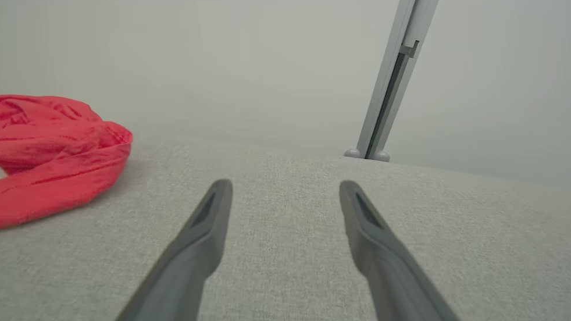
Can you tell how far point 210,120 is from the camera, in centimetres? Maybe 67.1 cm.
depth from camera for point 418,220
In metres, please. 0.275 m.
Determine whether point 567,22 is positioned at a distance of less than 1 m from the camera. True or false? true
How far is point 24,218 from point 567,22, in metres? The distance is about 0.910 m.
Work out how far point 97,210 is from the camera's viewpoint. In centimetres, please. Close to 24.0 cm.
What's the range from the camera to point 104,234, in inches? 8.6 in from the camera.
